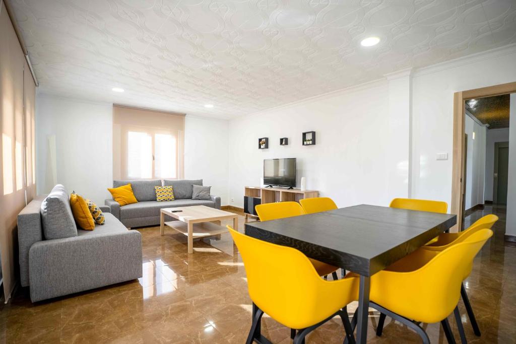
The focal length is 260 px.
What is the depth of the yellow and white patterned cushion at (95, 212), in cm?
299.6
